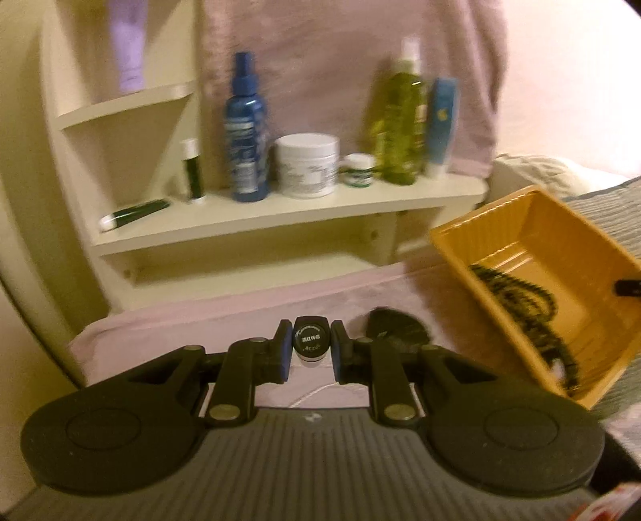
distance from the small black tube located at (x=308, y=341) to the surface at (x=80, y=306) is roughly 42.6 centimetres
In this photo, of the surface at (x=502, y=427) and the small black tube located at (x=308, y=341), the more distant one is the small black tube located at (x=308, y=341).
Of the surface at (x=209, y=296) and the surface at (x=515, y=334), nearest the camera position is the surface at (x=515, y=334).
